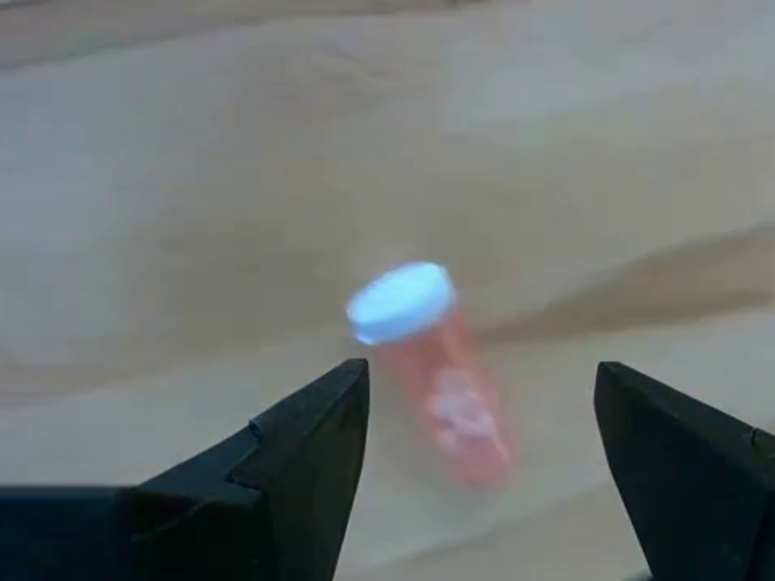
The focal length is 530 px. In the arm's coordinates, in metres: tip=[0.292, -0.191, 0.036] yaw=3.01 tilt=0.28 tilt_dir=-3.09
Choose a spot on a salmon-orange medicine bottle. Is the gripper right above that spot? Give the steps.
Salmon-orange medicine bottle: at (449, 388)
Going straight down, the gripper lands at: (441, 321)
Offset right in the picture ≈ 0.004 m
Offset up in the picture ≈ -0.026 m
Picture right, in the arm's axes = (cos(yaw), sin(yaw)) = (cos(3.01), sin(3.01)) = (-0.991, 0.131)
Picture up, in the arm's axes = (-sin(yaw), cos(yaw)) = (-0.131, -0.991)
Move = offset right × picture right + offset up × picture up = 0.004 × (-0.991, 0.131) + (-0.026) × (-0.131, -0.991) = (-0.001, 0.026) m
Target = tip + move = (0.292, -0.191) + (-0.001, 0.026) = (0.291, -0.165) m
Distance to move = √((-0.001)² + 0.026²) = 0.026 m
Lined up (within 0.02 m)? 0.026 ≥ 0.02, so no
